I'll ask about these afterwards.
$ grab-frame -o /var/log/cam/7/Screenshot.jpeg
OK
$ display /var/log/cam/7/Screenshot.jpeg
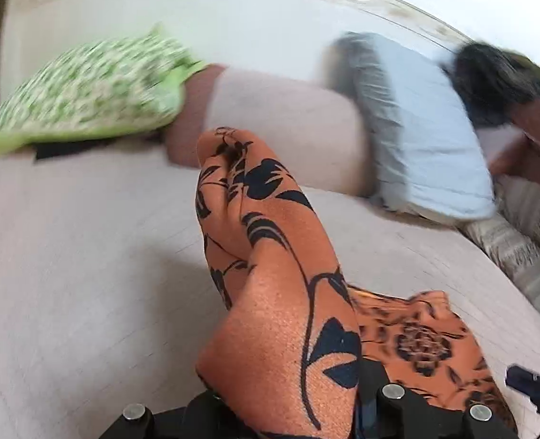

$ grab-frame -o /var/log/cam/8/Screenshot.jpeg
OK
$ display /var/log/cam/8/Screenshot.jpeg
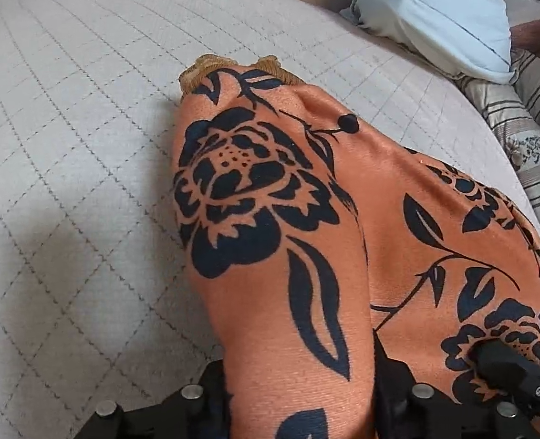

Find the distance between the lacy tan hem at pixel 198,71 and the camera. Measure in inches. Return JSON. {"answer_in": 5.8}
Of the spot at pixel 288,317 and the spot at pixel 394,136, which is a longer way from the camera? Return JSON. {"answer": "spot at pixel 394,136"}
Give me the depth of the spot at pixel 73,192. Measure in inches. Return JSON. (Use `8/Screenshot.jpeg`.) {"answer_in": 5.5}
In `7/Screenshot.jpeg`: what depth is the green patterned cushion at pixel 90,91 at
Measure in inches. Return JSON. {"answer_in": 19.2}
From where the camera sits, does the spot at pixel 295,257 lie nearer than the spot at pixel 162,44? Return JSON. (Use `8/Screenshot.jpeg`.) {"answer": true}
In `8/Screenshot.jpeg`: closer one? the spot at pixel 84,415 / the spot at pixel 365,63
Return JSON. {"answer": "spot at pixel 84,415"}
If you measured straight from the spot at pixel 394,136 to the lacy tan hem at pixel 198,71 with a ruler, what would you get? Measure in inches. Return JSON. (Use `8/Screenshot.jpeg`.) {"answer_in": 8.1}
